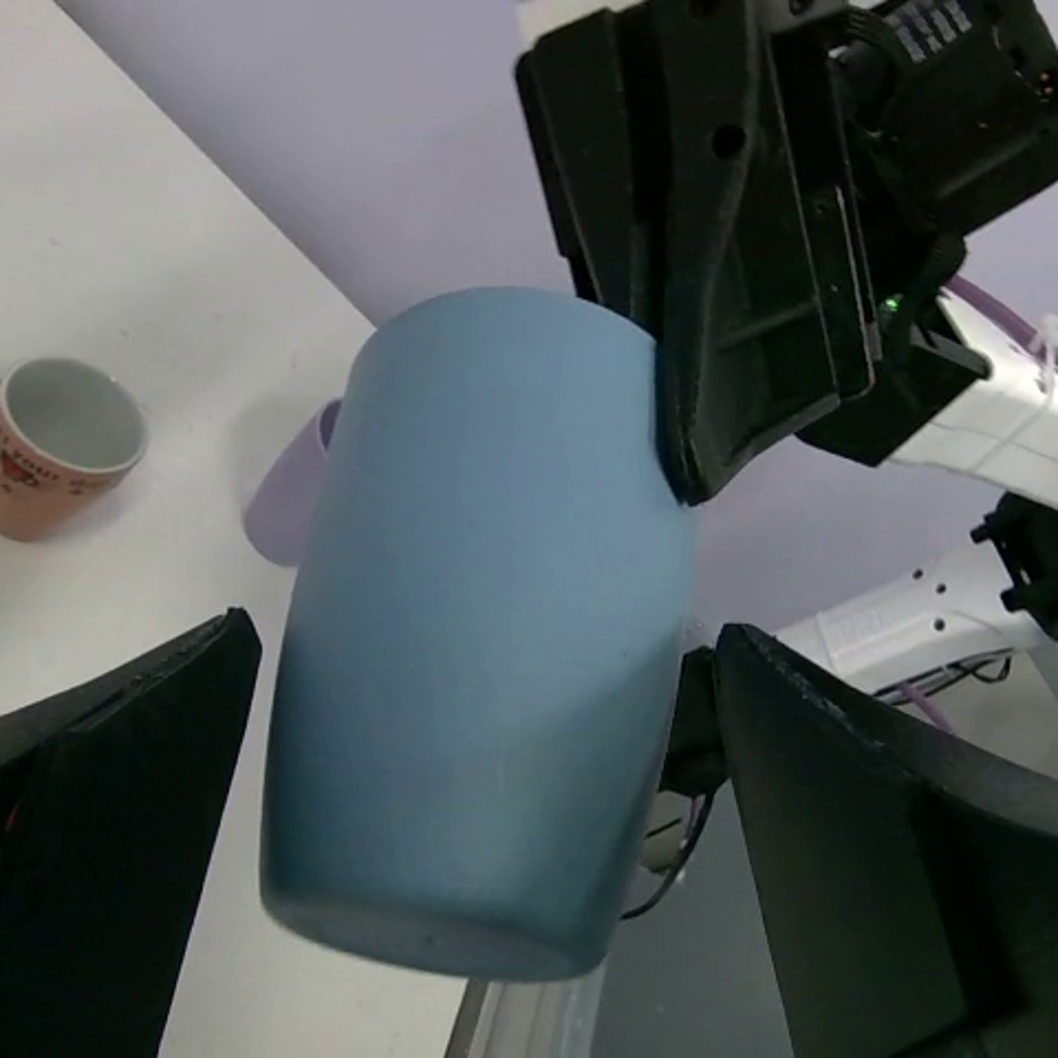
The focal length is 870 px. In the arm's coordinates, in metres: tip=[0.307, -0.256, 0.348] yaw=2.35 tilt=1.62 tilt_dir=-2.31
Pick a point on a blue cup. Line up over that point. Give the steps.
Blue cup: pixel (492, 600)
Going straight down, the gripper lands at: (482, 637)
Offset right in the image ≈ -0.013 m
Offset up in the image ≈ -0.010 m, after correcting for the viewing angle (in raw pixels, the point is above the landing spot)
Image right, in the arm's axes = (cos(yaw), sin(yaw)) = (cos(2.35), sin(2.35)) = (-0.703, 0.711)
Image up, in the arm's axes = (-sin(yaw), cos(yaw)) = (-0.711, -0.703)
Move = offset right · image right + offset up · image up = -0.013 · (-0.703, 0.711) + (-0.010) · (-0.711, -0.703) = (0.016, -0.002) m
Goal = tip + move = (0.307, -0.256) + (0.016, -0.002) = (0.323, -0.258) m
Distance to move = √(0.016² + (-0.002)²) = 0.016 m
Lined up before the move (within 0.02 m)? 0.016 < 0.02, so yes
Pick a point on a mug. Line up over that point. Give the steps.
Mug: pixel (62, 435)
Going straight down, the gripper lands at: (482, 637)
Offset right in the image ≈ -0.065 m
Offset up in the image ≈ 0.259 m
Image right, in the arm's axes = (cos(yaw), sin(yaw)) = (cos(2.35), sin(2.35)) = (-0.703, 0.711)
Image up, in the arm's axes = (-sin(yaw), cos(yaw)) = (-0.711, -0.703)
Move = offset right · image right + offset up · image up = -0.065 · (-0.703, 0.711) + 0.259 · (-0.711, -0.703) = (-0.138, -0.228) m
Goal = tip + move = (0.307, -0.256) + (-0.138, -0.228) = (0.169, -0.484) m
Distance to move = √((-0.138)² + (-0.228)²) = 0.267 m
Lined up before the move (within 0.02 m)? 0.267 ≥ 0.02, so no
